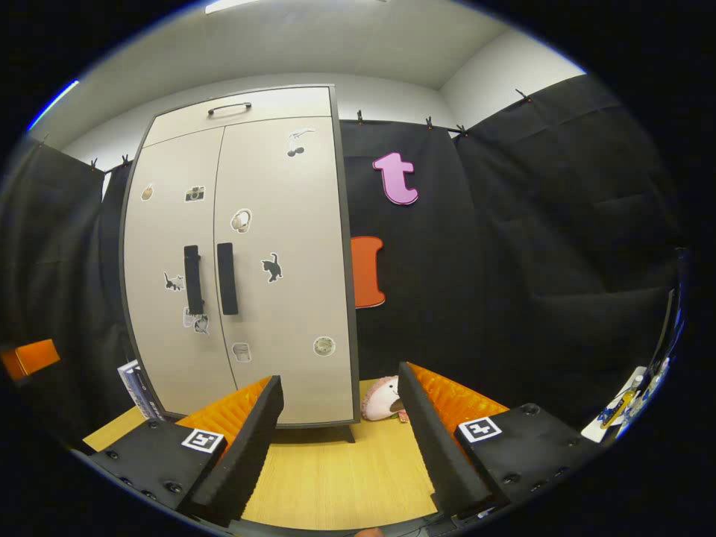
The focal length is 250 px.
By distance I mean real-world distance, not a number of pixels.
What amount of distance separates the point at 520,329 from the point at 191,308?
1131 millimetres

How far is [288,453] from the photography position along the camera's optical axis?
1.590 ft

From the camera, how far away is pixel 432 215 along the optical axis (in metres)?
1.040

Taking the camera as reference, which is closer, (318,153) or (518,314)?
(318,153)

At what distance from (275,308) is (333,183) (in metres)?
0.313

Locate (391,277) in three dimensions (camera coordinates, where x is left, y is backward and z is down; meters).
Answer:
(-0.148, -1.026, 0.042)

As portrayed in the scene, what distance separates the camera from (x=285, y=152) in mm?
450

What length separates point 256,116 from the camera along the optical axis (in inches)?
17.26

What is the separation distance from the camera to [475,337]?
1.054 m

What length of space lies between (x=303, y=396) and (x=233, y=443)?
1.581ft

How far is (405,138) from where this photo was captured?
3.392 ft

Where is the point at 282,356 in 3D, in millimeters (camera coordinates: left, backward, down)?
(155, -450, 209)

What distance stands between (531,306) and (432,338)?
48.6cm

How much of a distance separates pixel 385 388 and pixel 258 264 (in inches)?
24.31

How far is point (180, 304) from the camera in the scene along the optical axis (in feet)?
1.313

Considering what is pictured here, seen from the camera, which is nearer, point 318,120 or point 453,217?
point 318,120

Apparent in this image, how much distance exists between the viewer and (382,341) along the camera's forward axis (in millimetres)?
1022

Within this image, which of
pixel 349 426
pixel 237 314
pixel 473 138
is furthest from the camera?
pixel 473 138

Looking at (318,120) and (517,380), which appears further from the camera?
(517,380)

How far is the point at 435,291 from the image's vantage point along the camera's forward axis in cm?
104.0

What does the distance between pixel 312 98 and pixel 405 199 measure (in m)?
0.662

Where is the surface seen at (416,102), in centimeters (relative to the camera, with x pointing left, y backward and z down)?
(-42.8, -118.8, -124.3)

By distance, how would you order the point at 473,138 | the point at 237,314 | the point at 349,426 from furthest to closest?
the point at 473,138 > the point at 349,426 > the point at 237,314
